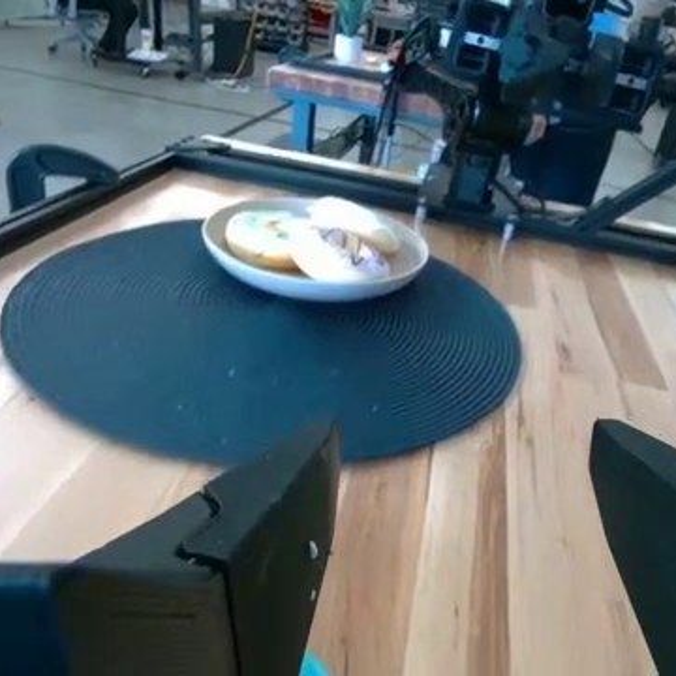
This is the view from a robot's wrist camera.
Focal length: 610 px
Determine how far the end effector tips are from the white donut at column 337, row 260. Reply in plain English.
From the end effector fingertips to the white donut at column 337, row 260 it is 0.382 metres.
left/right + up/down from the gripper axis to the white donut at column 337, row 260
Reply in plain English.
The alignment correction needed for the white donut at column 337, row 260 in the tool frame is 0.079 metres left and 0.046 metres down.
